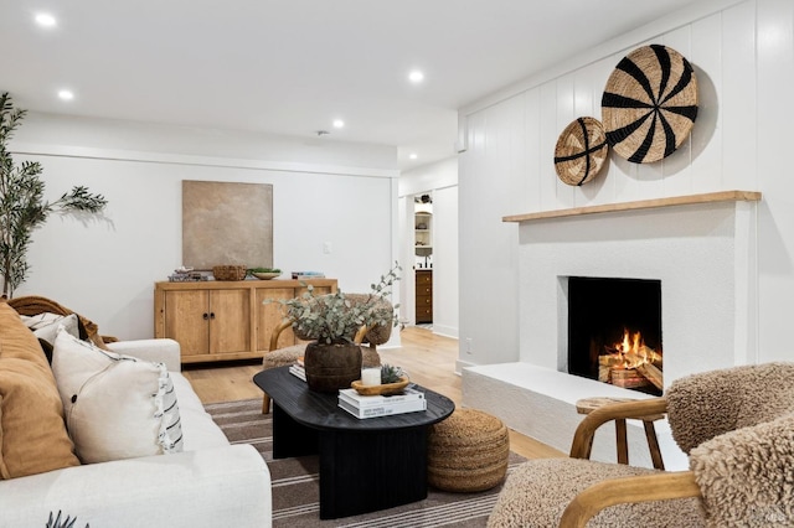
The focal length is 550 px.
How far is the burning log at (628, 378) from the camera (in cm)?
329.1
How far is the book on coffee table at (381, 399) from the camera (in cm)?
225.4
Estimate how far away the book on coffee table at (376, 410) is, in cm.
223.2
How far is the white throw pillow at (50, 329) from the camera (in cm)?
234.2
